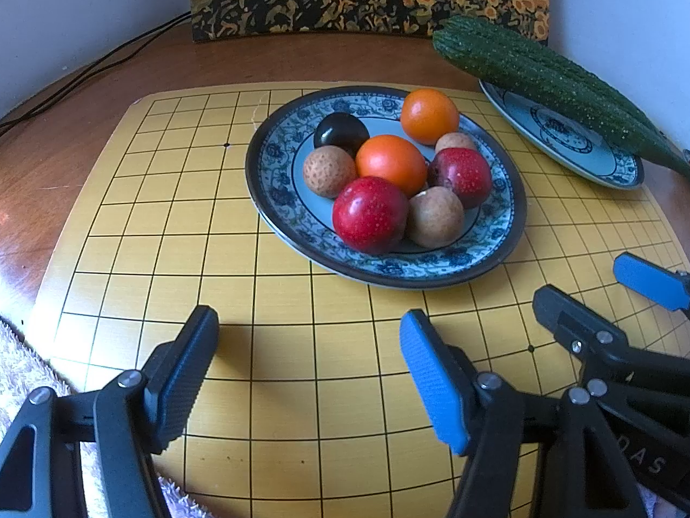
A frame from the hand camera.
Operator: 49 millimetres wide hole, the red fruit at pixel (370, 212) pass or not
(A) No
(B) Yes
Robot: B
Operator: Could you tell me how far apart the small brown round fruit at pixel (436, 217) and the red fruit at pixel (370, 212) really are?
(A) 29 millimetres
(B) 18 millimetres
Robot: A
